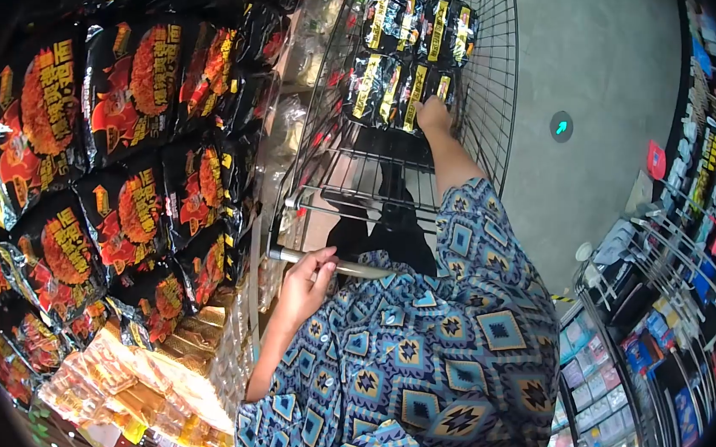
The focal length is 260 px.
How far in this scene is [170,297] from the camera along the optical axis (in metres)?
0.403

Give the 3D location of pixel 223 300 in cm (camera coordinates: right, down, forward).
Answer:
(-34.6, 19.8, 58.8)

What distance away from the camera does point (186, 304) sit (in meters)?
0.472

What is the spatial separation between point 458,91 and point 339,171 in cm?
74.0

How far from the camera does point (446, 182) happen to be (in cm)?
43.5

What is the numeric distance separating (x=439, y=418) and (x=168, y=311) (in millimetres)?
511

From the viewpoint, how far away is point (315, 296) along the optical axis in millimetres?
407

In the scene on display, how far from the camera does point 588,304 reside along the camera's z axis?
4.457 feet

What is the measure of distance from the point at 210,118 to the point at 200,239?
9.20 inches

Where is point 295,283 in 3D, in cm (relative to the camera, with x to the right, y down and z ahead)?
(-9.9, 9.5, 39.7)

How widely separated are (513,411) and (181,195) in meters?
0.501

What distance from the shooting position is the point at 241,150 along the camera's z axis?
44.9 cm

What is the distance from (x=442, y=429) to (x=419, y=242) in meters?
0.446

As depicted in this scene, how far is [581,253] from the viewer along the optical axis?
52.38 inches

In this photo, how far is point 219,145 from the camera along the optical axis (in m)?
0.426

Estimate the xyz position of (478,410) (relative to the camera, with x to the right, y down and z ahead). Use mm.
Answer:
(89, 141, 143)

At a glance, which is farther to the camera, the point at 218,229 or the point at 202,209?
the point at 218,229

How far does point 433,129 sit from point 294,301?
42.3 cm

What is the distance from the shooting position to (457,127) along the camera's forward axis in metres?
0.781
